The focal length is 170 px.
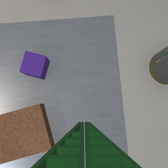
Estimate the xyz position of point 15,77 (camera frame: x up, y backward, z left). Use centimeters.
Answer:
(1.2, -32.2, 12.6)

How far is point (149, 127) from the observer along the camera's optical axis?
320 mm

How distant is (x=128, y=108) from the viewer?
32.2 cm

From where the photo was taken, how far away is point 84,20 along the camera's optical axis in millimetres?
338

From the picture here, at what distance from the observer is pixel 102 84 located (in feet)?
1.067

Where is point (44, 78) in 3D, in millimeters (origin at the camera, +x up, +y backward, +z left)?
(10, -319, 72)

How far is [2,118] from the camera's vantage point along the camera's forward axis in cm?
28.0

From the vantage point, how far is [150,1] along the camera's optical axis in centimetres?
34.8

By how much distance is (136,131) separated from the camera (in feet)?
1.043

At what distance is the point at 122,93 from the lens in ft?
1.067
